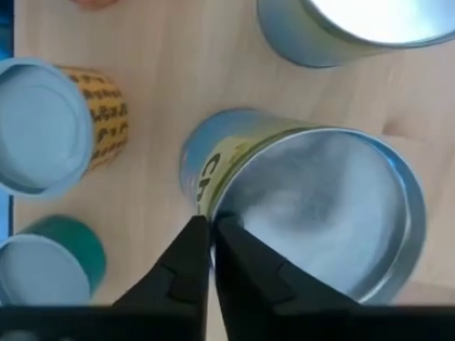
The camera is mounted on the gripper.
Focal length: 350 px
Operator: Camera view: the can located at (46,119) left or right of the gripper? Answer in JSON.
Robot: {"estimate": "left"}
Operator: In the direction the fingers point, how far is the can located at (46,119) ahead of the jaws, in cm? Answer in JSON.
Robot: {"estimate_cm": 6}
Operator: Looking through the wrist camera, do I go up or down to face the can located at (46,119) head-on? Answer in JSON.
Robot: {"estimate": "up"}
